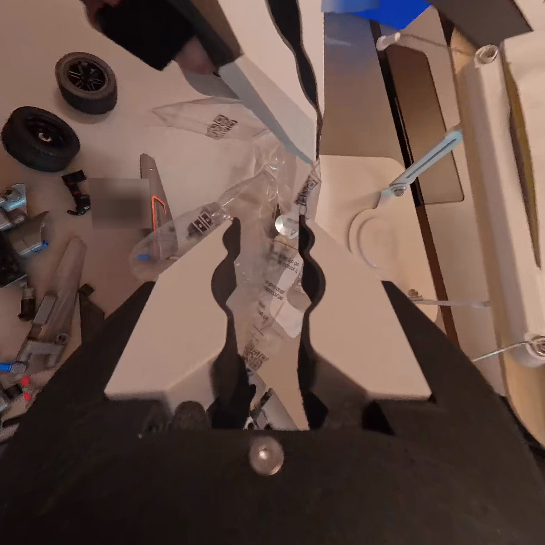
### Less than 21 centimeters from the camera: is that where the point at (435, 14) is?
No

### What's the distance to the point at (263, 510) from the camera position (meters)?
Depth: 0.046 meters.

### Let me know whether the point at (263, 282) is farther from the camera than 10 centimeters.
Yes

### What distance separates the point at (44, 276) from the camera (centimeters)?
Estimated at 22.6 centimeters.

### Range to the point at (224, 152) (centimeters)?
Its depth is about 29.7 centimeters.

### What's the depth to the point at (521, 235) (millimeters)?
Estimated at 180 millimeters.

